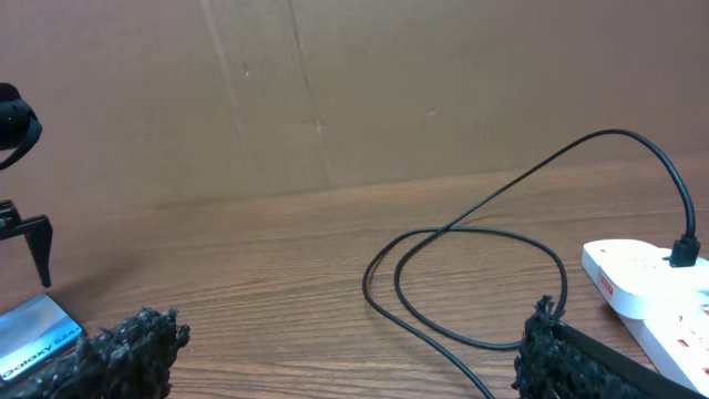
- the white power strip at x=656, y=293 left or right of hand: Right.
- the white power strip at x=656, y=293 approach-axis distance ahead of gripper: 0.13 metres.
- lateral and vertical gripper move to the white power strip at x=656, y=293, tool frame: Right 0.21 metres and down 0.09 metres.
